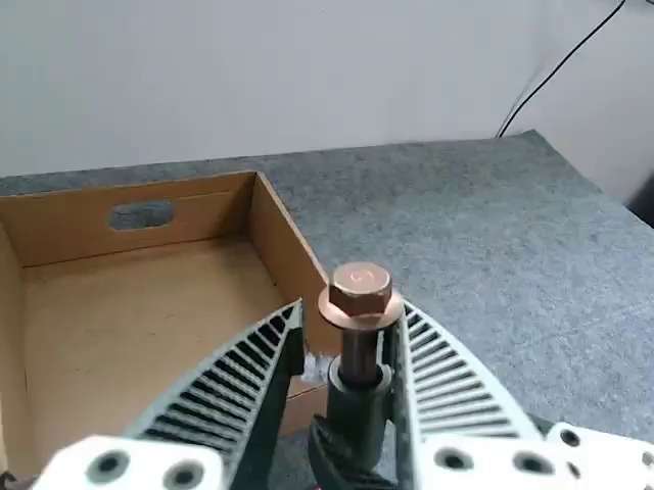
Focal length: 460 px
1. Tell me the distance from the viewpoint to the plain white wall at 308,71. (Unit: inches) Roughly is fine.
19 inches
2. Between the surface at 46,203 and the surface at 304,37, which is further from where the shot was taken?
The surface at 304,37
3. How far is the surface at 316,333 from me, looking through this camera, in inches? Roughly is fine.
13 inches
